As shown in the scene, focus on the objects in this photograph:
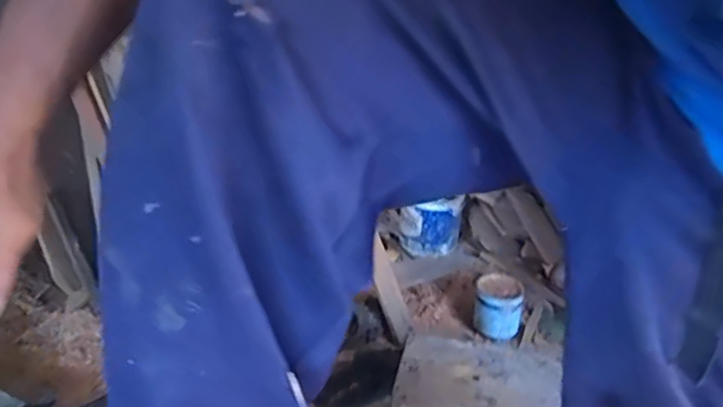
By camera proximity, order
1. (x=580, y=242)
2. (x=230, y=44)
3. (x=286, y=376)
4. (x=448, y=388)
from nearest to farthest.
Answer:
(x=230, y=44) < (x=286, y=376) < (x=580, y=242) < (x=448, y=388)

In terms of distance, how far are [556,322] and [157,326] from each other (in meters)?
1.336

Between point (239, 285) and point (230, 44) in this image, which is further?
point (239, 285)

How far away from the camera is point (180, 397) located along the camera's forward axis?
0.356 metres

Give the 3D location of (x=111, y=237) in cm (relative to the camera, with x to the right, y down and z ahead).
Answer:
(-14.6, 2.0, 34.5)

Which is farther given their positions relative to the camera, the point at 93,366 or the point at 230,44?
the point at 93,366

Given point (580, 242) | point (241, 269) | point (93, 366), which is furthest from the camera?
point (93, 366)

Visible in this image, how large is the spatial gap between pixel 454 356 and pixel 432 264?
0.603 metres

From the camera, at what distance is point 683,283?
0.460 metres

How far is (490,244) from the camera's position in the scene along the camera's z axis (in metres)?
1.774

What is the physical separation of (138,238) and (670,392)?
17.30 inches

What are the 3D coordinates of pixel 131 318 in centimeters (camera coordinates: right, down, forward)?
(-13.7, 6.9, 35.3)

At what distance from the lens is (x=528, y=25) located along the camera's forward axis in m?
0.351

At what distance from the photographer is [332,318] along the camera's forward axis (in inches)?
14.05

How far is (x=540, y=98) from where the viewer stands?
0.375m

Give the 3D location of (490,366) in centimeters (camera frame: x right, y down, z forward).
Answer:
(24.9, 31.3, 113.4)

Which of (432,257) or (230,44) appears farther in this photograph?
(432,257)

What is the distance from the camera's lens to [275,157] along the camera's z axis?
0.961 ft

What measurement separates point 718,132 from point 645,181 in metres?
0.057

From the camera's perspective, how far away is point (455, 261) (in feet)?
5.793

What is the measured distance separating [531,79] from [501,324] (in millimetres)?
1158

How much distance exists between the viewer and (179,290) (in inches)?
12.91
